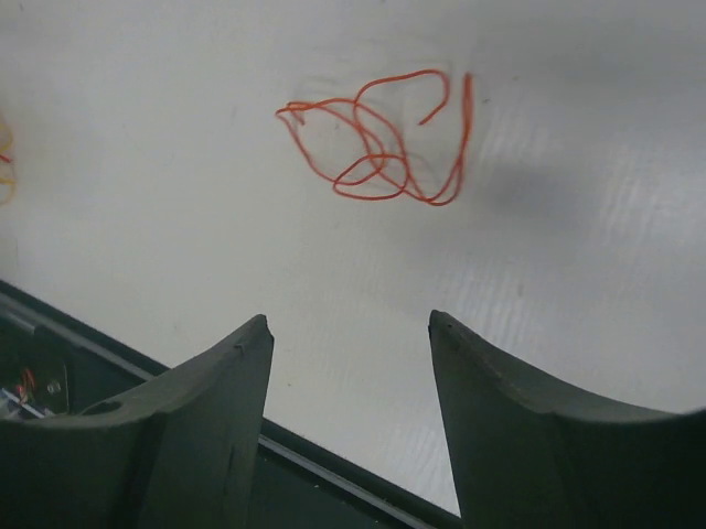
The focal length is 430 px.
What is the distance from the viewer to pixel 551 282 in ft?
0.765

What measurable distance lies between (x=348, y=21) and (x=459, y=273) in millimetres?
159

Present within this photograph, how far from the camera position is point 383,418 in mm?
300

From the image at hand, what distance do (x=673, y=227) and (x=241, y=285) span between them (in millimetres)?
269

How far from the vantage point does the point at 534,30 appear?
210 millimetres

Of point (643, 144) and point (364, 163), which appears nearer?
point (643, 144)

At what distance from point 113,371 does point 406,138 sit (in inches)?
14.19

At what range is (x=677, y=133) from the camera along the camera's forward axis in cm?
19.7

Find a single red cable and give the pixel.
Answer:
(382, 149)

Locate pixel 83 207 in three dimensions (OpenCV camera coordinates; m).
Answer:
(-0.237, -0.055, 0.377)

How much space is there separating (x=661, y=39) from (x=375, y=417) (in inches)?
10.51

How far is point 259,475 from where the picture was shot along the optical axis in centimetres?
36.5

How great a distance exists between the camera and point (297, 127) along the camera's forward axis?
0.888 ft

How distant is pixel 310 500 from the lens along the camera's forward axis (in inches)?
13.75

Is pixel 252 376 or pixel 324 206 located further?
pixel 324 206

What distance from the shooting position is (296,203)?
285 millimetres

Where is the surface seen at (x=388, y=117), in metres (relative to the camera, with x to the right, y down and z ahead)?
(0.022, -0.088, 0.246)

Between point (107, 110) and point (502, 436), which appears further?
point (107, 110)
